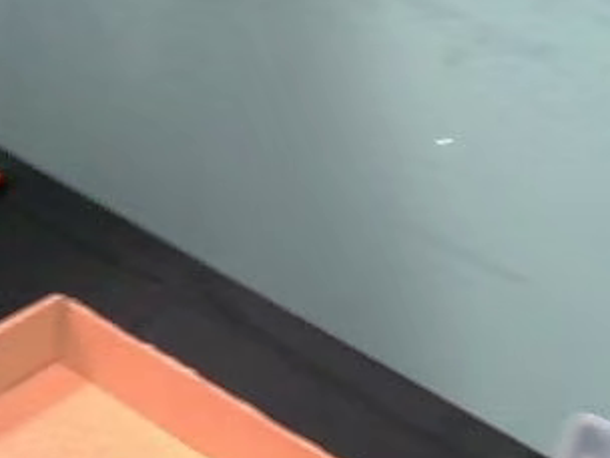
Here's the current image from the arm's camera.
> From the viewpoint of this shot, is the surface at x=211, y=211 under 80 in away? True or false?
true
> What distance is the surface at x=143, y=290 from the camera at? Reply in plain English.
Somewhere near 19 in.
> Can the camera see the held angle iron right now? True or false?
false
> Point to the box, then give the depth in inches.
x=261, y=452, 14 in
